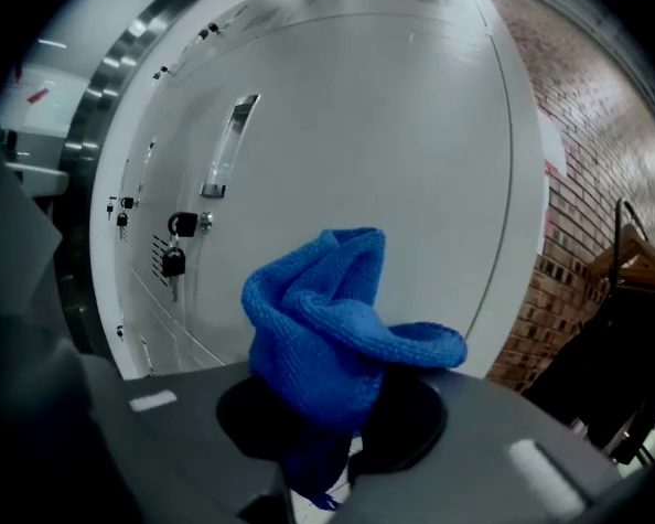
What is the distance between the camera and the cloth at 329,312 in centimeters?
5.9 cm
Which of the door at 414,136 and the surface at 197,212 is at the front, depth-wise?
the door at 414,136
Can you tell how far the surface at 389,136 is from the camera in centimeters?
8.3 cm
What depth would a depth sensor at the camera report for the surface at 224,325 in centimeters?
14.1 cm
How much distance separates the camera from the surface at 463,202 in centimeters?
7.4 cm
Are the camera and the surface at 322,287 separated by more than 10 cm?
no
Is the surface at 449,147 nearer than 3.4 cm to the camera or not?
no
